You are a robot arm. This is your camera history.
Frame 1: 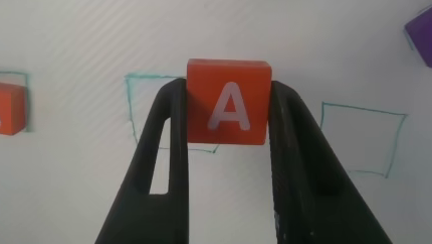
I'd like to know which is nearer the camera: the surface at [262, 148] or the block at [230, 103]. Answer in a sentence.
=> Looking at the surface at [262, 148] and the block at [230, 103], what sits nearer the lens is the block at [230, 103].
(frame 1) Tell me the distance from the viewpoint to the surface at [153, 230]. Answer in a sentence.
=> Relative to the camera, the surface at [153, 230] sits at a depth of 73 mm.
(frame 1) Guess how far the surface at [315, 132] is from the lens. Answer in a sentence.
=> Along the camera's viewing axis, the surface at [315, 132] is 100 mm out.
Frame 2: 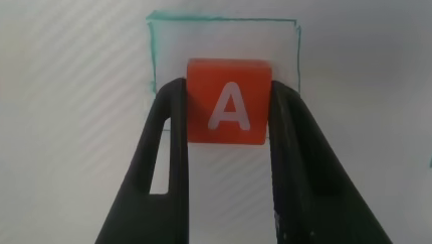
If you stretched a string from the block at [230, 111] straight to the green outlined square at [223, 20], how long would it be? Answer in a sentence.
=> From the block at [230, 111] to the green outlined square at [223, 20] it is 34 mm.
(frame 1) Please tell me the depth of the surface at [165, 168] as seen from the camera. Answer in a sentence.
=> The camera is separated from the surface at [165, 168] by 223 mm.
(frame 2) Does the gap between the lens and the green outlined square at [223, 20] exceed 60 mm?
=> Yes
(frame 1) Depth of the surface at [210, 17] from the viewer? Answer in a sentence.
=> The camera is separated from the surface at [210, 17] by 188 mm.
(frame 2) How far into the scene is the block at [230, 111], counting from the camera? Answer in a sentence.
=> From where the picture was taken, the block at [230, 111] is about 118 mm away.
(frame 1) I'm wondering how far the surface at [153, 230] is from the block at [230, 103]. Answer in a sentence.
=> The distance separating the block at [230, 103] and the surface at [153, 230] is roughly 58 mm.
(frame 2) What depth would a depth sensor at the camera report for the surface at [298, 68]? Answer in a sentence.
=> In camera coordinates, the surface at [298, 68] has a depth of 129 mm.
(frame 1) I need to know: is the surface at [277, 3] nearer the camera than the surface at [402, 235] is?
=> Yes
